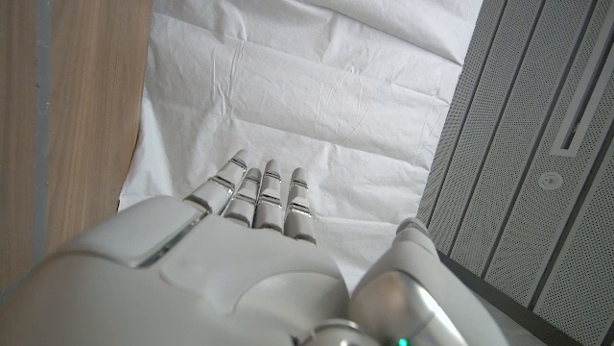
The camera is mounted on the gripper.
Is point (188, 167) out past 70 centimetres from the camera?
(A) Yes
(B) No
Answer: B
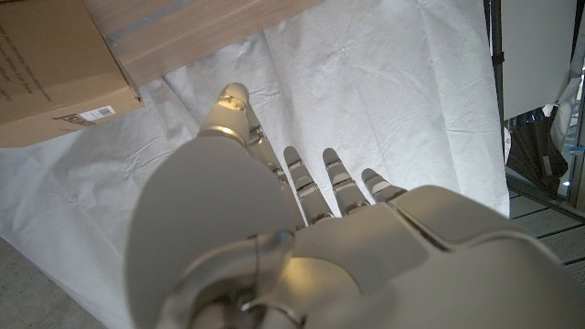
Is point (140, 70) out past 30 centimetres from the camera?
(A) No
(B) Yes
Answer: B
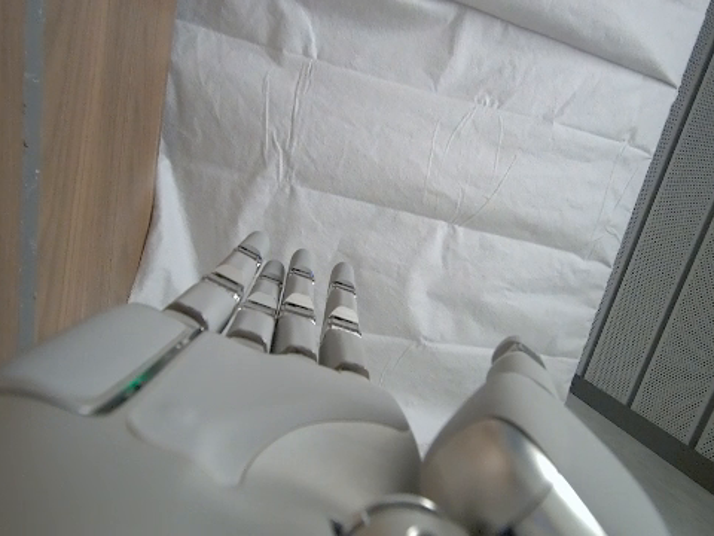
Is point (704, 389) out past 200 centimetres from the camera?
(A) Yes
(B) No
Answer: B
